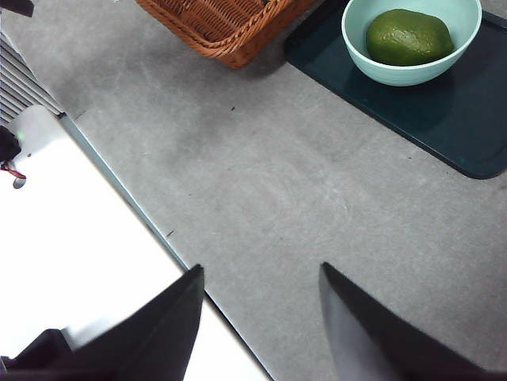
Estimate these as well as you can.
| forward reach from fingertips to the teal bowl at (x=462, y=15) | 25.8cm |
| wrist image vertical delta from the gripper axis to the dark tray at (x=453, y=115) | 1.5cm up |
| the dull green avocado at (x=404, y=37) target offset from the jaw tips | 13.1cm right, 8.2cm up, 24.9cm forward |
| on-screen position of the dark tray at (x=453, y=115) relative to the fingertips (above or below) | Above |
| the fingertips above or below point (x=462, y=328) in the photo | Above |
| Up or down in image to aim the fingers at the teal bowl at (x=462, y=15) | Up |
